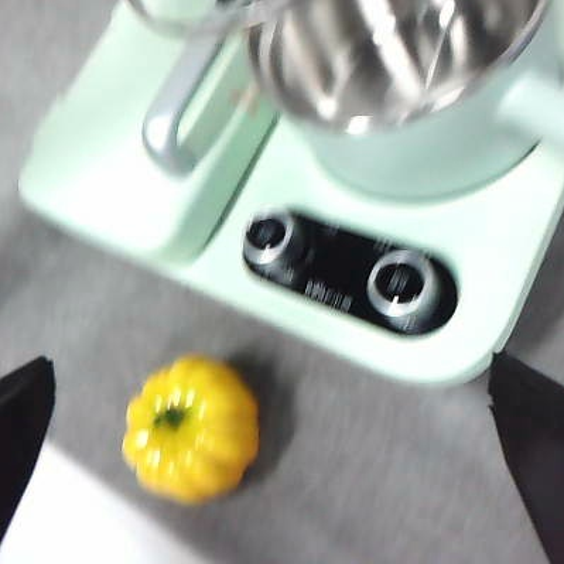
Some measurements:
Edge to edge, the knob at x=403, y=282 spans 38 mm.
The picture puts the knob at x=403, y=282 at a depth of 322 mm.
